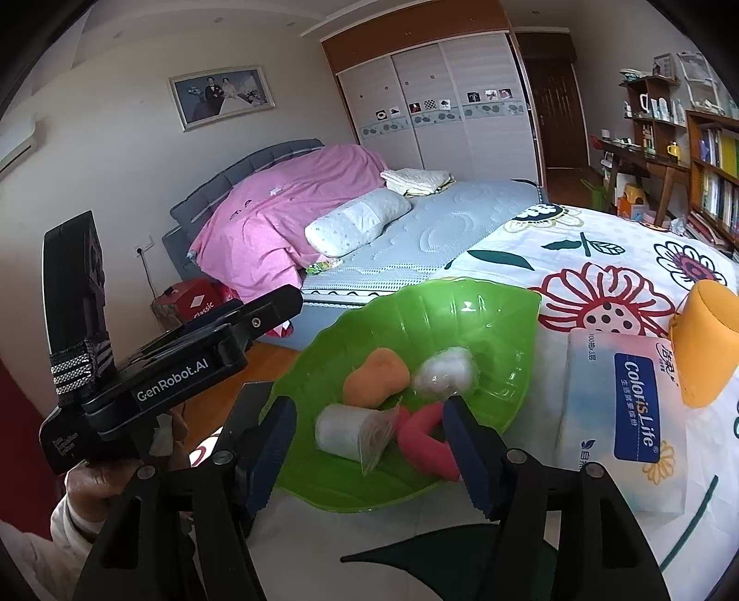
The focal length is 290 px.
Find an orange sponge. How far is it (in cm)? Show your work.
Pixel: (383, 374)
Edge pixels: (359, 367), (388, 397)
Span in pixels = sqrt((388 - 359)^2 + (397 - 367)^2) = 42 px
Physical span ≈ 3.2 cm
Distance from the camera = focal length * physical span / span in pixels = 290 * 3.2 / 42 = 22.1 cm
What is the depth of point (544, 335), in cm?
22.5
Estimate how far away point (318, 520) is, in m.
0.160
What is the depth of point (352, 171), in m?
1.845
